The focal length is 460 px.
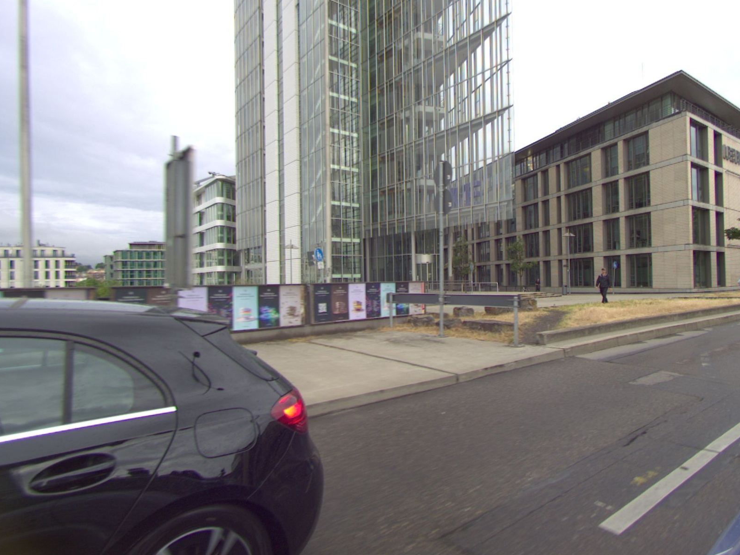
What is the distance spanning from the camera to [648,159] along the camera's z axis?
41507 mm

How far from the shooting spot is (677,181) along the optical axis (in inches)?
1508

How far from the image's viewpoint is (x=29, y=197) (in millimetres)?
7537

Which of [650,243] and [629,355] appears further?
[650,243]

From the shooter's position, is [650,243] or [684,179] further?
[650,243]

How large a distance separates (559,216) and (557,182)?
393 cm

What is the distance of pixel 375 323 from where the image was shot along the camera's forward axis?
11.7 m

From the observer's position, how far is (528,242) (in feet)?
199

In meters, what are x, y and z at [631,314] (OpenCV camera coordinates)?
(7.09, 0.96, 12.14)

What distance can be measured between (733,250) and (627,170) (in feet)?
40.9

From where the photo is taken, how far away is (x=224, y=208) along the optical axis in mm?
78859

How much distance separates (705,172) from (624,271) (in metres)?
11.0

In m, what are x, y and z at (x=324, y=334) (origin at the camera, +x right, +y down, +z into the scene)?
(-1.03, 1.25, 10.61)

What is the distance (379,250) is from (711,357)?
4882 centimetres

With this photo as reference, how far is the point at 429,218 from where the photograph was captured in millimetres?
45391

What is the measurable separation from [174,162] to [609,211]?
162 ft

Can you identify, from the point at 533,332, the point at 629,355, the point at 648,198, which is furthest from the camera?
the point at 648,198

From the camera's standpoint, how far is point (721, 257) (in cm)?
4243

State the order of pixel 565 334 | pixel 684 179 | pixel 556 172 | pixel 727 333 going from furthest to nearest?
pixel 556 172 → pixel 684 179 → pixel 727 333 → pixel 565 334

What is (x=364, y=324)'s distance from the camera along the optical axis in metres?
11.5

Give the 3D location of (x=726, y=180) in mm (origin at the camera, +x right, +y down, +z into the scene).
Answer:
(33804, -8791, 41918)

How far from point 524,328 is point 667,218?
37285 mm

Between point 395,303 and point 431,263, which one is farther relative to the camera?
point 431,263
